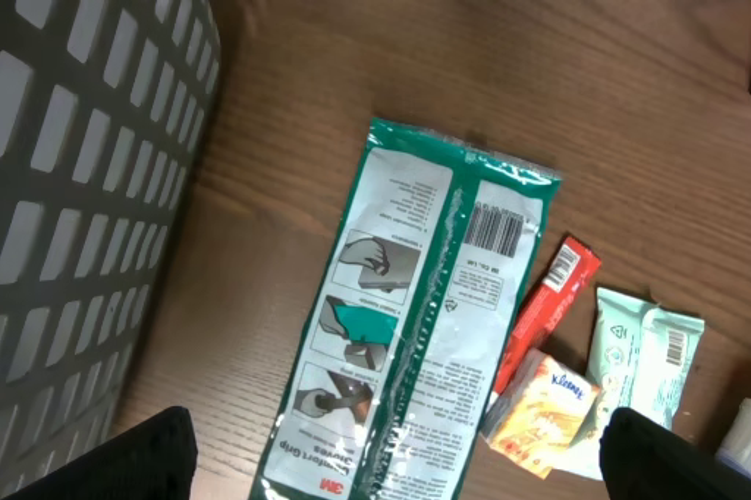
- Measure how far the green packet at 443,220 is from the gripper's fingertips.
- Approx. 24.1 cm.
